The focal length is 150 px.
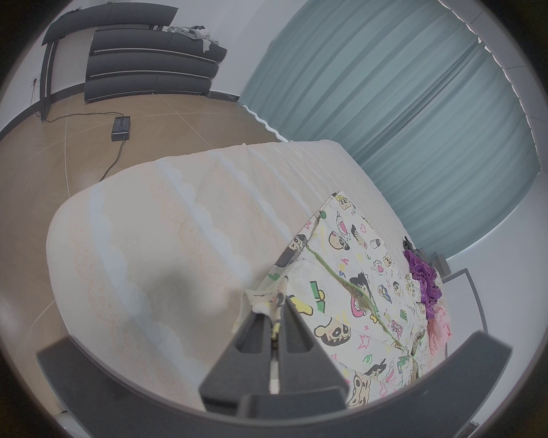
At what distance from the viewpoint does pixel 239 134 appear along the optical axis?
3.870ft

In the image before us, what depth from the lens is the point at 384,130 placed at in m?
1.044

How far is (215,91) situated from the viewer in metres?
1.296

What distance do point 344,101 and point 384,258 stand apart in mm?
1517

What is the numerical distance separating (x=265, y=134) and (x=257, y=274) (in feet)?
5.553

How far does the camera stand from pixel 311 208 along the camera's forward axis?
0.806 ft

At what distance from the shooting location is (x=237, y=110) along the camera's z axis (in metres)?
1.478

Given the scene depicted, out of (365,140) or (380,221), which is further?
(365,140)

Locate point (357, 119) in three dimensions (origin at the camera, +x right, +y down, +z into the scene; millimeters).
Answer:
(808, -955, 1133)

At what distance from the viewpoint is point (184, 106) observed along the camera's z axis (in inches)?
37.76

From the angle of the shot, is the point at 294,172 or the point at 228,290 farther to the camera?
the point at 294,172

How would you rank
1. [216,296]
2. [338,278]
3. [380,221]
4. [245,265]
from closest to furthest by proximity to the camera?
[216,296] → [245,265] → [338,278] → [380,221]

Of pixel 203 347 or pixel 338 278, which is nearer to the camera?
pixel 203 347

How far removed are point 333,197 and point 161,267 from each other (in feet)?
1.105

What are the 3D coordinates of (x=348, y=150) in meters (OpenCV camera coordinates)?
(0.757, -0.690, 1.319)

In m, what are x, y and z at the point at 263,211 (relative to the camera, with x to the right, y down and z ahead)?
(-0.011, -0.009, 0.174)

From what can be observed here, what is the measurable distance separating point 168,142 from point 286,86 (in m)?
1.384

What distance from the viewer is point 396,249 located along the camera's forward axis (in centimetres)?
47.9

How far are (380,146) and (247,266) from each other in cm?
162.7

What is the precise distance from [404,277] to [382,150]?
4.235ft

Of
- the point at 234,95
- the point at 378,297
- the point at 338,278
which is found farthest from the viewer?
the point at 234,95

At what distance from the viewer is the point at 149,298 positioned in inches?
2.71

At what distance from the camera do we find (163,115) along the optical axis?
0.766 metres
